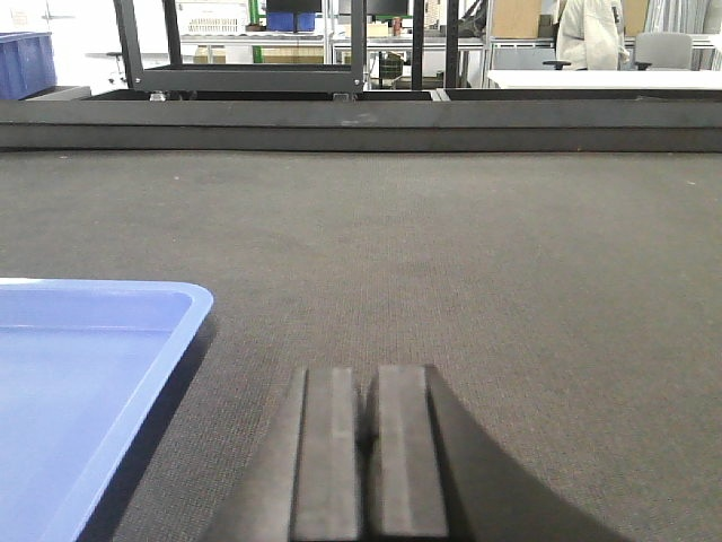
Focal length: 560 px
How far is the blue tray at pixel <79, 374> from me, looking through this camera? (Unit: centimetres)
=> Close to 36.6 centimetres.
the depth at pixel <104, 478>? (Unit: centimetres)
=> About 25.0 centimetres.
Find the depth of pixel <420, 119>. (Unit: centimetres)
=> The camera is 88.5 centimetres from pixel <420, 119>.
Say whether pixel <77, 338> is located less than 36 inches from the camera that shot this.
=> Yes
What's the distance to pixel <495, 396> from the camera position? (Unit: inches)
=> I'd estimate 13.8 inches.
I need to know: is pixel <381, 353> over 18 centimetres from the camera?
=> Yes
